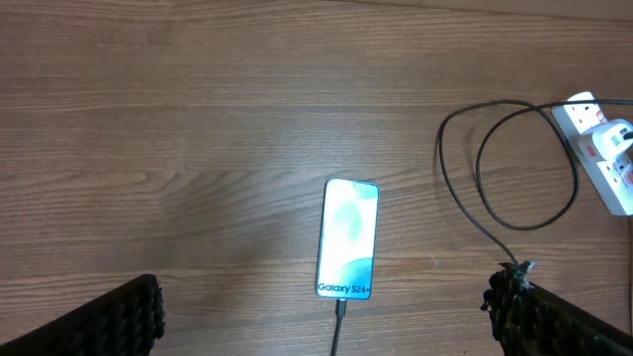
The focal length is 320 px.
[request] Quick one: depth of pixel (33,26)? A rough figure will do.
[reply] 41 cm
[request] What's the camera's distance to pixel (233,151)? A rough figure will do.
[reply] 44 cm
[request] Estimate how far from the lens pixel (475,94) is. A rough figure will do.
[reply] 51 cm
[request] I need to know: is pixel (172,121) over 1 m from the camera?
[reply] nope
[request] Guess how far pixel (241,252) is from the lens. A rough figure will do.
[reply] 42 cm
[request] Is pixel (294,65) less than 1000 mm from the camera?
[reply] yep
